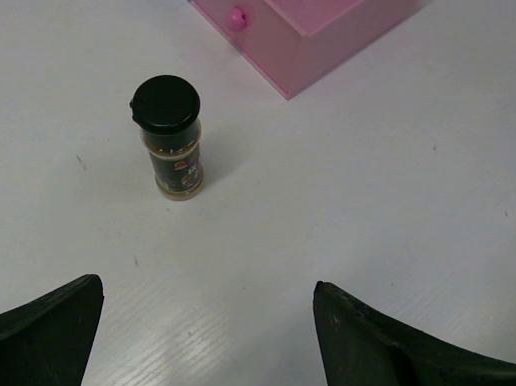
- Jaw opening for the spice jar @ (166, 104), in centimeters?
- 3.6 cm
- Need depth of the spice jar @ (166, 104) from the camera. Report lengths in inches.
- 9.0 in
